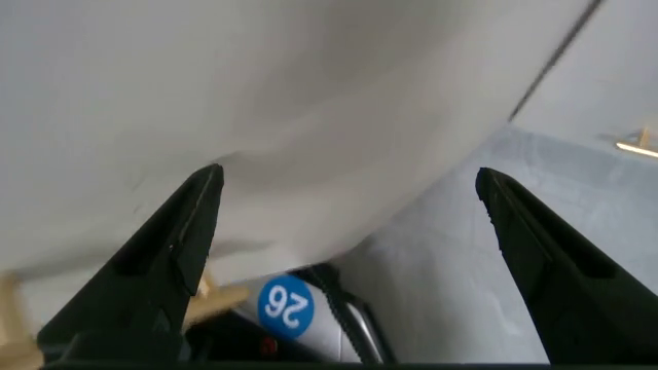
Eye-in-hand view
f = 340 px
camera range to pixel (444, 220) - 72.7 cm
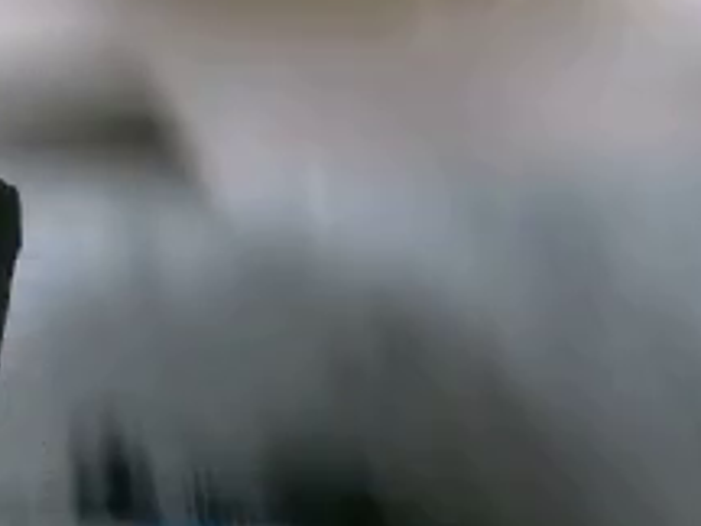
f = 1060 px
camera range to pixel (186, 521) - 50.0 cm
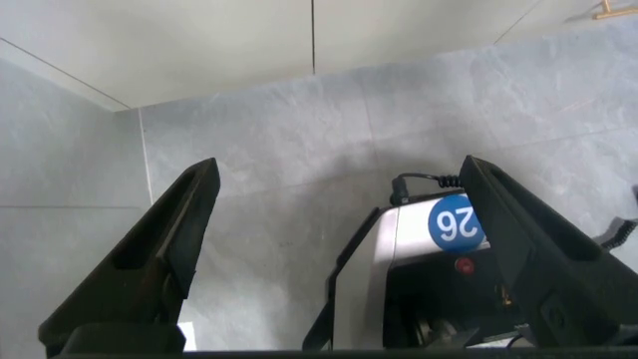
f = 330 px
camera range to the grey floor tiles at (299, 130) - 80.8 cm
